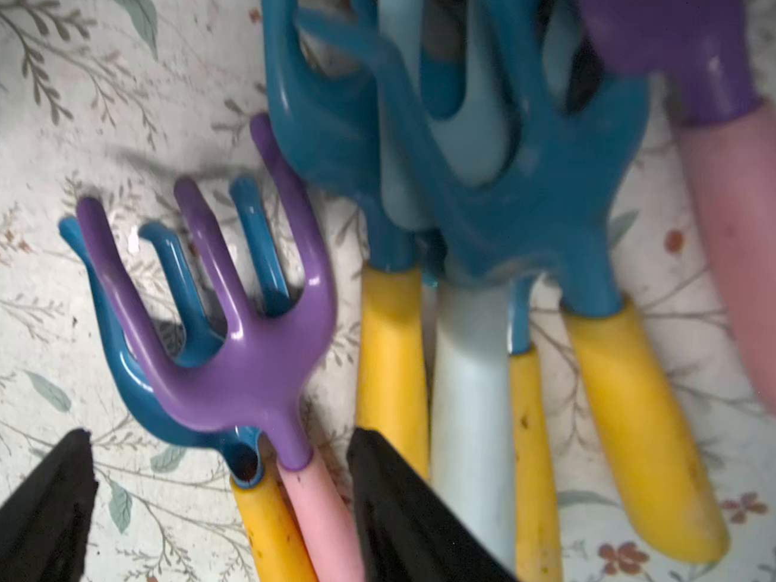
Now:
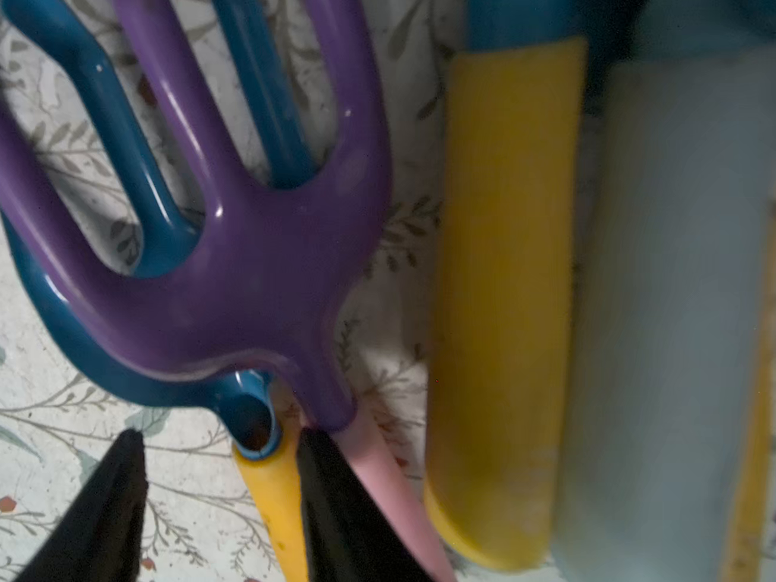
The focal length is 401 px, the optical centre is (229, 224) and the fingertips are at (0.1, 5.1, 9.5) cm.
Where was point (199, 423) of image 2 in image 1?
[205, 463]
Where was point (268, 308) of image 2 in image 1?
[261, 388]
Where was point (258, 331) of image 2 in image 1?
[255, 401]
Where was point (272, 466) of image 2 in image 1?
[257, 493]
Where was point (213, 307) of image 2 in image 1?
[230, 386]
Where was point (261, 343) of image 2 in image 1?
[254, 410]
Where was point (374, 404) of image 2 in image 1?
[326, 455]
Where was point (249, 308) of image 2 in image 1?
[250, 387]
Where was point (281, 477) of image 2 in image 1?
[263, 501]
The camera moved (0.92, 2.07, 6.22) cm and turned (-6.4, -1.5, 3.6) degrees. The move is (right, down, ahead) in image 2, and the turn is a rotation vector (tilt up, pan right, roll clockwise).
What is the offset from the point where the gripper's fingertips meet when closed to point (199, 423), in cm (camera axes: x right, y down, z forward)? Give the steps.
In image 1: (205, 463)
Lens distortion: small
Corrected for the turn = (205, 463) rotated by (6.4, 1.5, -3.6) degrees = (229, 406)
Shift in x = 229 - 199 = 30 px
Pixels from centre = 229 - 229 = 0 px
Depth = (focal length * move right - pixels from centre * move ahead) / shift = (401 * 0.92 - 0 * 6.22) / 30 = (368.92 - 0) / 30 = 368.92 / 30 = 12.3 cm
Right of the camera ≈ -0.9 cm
Down from the camera ≈ 5.7 cm
Offset = (right, down, depth) - fingertips = (-0.9, 5.7, 12.3) - (0.1, 5.1, 9.5) = (-1.0, 0.6, 2.8) cm
Between the fingers? no
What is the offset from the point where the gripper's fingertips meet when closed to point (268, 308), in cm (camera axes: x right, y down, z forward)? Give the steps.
In image 1: (261, 388)
Lens distortion: small, but non-square pixels can throw off triangulation
Depth by eye ≈ 8.0 cm
Right of the camera = (x - centre x) * depth / focal length = (268 - 229) * 8.0 / 401 = 0.8 cm
Down from the camera = (y - centre y) * depth / focal length = (308 - 224) * 8.0 / 401 = 1.7 cm
Offset = (right, down, depth) - fingertips = (0.8, 1.7, 8.0) - (0.1, 5.1, 9.5) = (0.7, -3.4, -1.5) cm
Between the fingers? no
